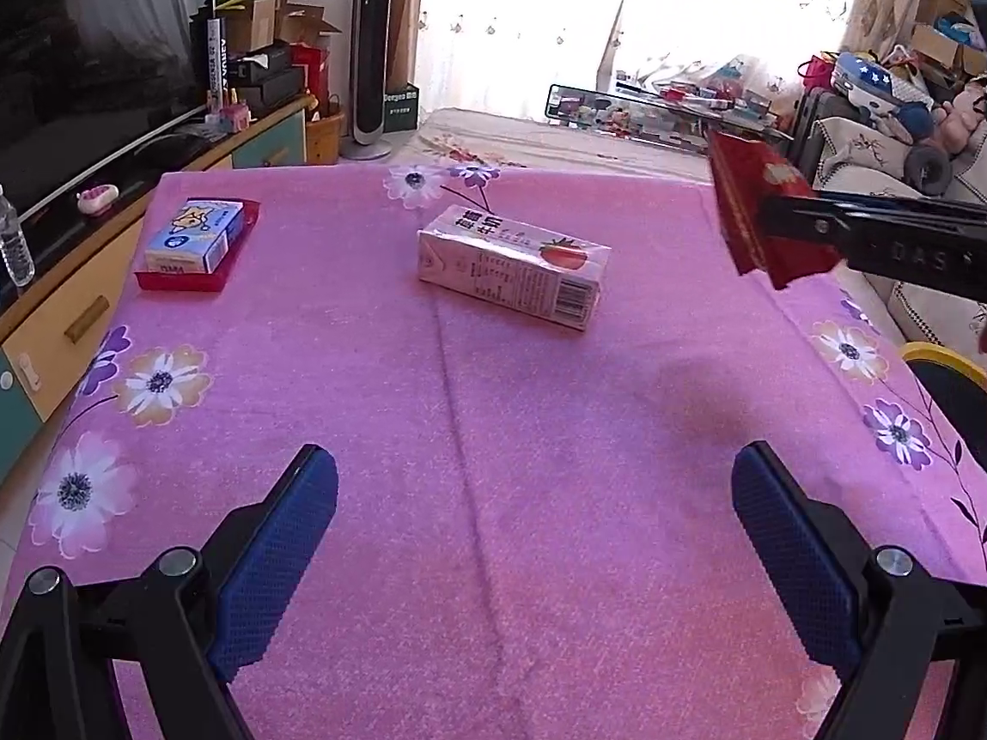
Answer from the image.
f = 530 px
Prompt: Which way should the camera turn, left or right, for the red tray at (157, 282) to leave the frame before whatever is at the centre of the current view does?
A) right
B) left
Response: A)

Prompt: Hit the red tray at (157, 282) from its left side, as seen in the image: would it move toward the picture's middle?
A) yes
B) no
Response: A)

Prompt: If you faced the camera, which of your ears, left or right, would be farther from the red packet at (749, 170)?
A) left
B) right
Response: B)

